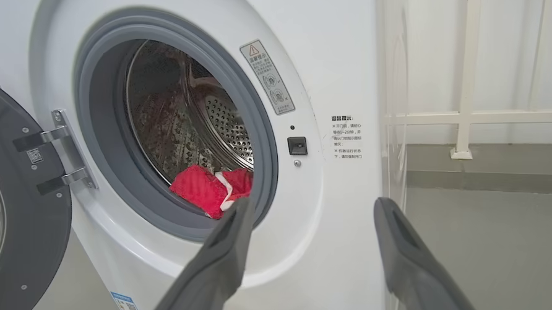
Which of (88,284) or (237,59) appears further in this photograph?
(88,284)

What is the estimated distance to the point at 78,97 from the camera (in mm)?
450

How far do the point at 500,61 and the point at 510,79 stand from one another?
0.210 ft

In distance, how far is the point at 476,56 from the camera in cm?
82.3

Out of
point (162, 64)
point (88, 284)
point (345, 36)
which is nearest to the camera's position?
point (345, 36)

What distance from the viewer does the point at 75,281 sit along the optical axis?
0.901 m

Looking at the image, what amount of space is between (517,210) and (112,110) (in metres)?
1.049

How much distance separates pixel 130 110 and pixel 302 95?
33.6 cm

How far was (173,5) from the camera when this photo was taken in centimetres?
32.5

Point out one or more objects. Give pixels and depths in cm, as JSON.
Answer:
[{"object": "clothes", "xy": [206, 190], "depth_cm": 51.0}, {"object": "white railing", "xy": [468, 58], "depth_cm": 82.4}]

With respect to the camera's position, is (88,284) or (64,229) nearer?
(64,229)

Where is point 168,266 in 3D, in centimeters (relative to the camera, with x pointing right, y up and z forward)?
(-18.1, -19.1, 52.7)

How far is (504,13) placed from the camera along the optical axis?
2.592ft

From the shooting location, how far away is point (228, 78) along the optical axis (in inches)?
12.97

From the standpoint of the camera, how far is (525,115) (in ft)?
2.815

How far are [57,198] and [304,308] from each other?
406 mm

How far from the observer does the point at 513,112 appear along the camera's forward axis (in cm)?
86.8

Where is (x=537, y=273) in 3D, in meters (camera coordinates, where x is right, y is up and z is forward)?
(0.582, -0.265, 0.608)
